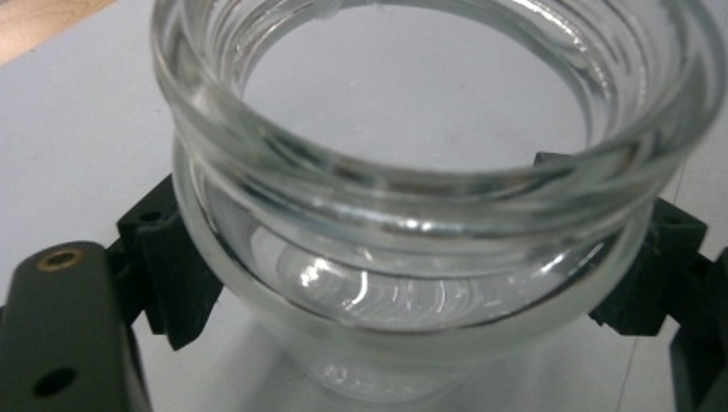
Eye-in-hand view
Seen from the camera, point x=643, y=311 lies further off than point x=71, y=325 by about two centimetres.
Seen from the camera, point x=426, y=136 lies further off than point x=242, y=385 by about five centimetres.
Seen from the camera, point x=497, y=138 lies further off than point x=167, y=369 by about five centimetres.
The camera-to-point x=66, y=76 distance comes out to nineteen centimetres.
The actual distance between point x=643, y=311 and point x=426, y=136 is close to eleven centimetres.
